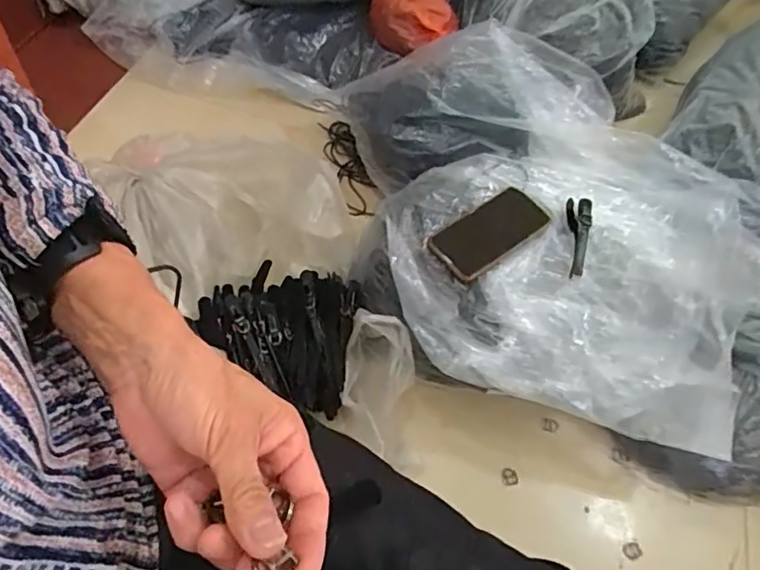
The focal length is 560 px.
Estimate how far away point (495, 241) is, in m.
0.74
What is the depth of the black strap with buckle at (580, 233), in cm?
76.2
